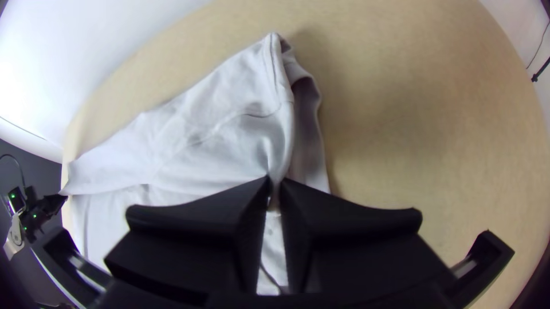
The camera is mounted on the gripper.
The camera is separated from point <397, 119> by 12 cm.
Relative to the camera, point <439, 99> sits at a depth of 11 cm.
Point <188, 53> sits 23 cm from the camera.
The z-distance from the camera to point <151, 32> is 31 cm.
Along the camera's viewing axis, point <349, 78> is 15 cm out.
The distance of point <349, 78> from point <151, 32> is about 38 cm.
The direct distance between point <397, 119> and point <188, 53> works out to 25 cm.
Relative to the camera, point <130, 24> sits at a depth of 27 cm.
